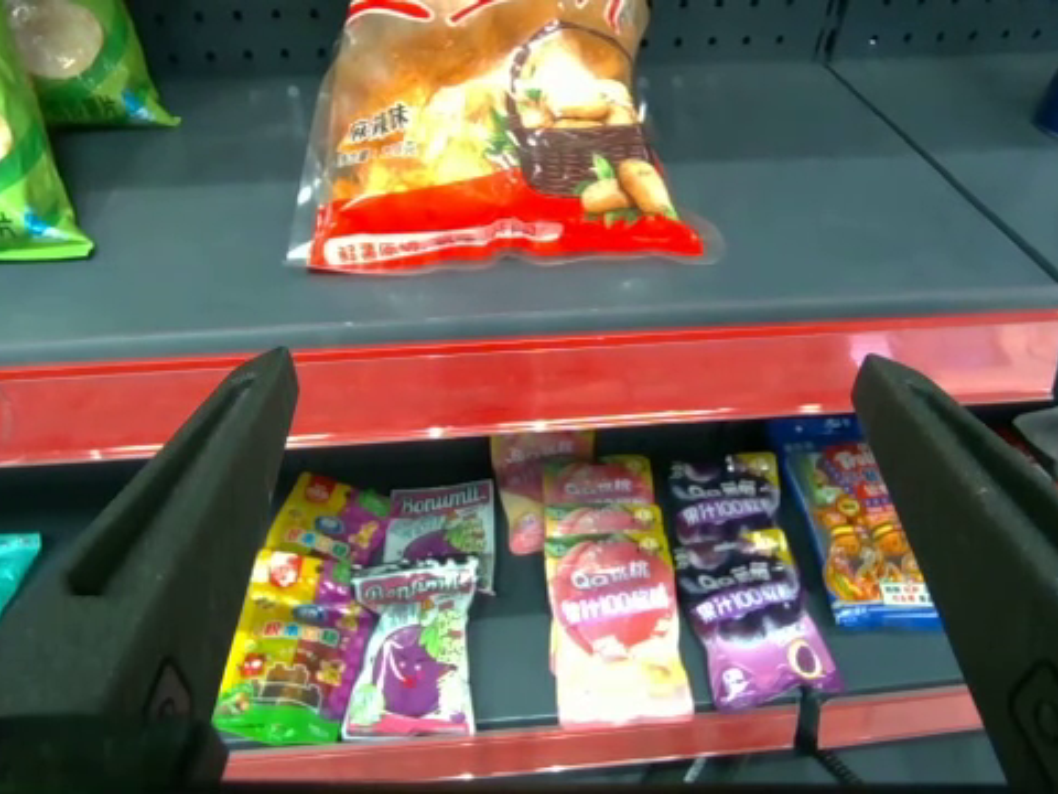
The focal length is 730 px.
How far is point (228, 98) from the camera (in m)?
0.475
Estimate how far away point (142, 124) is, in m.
0.438
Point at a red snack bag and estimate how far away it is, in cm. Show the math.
Pixel: (479, 162)
Endpoints: (314, 136), (644, 136)
Size in pixels = 644 - 314 = 330 px
Real size ≈ 15.0 cm
Distance = focal length · real size / size in pixels = 730 · 15.0 / 330 = 33.2 cm
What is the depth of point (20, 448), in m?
0.296
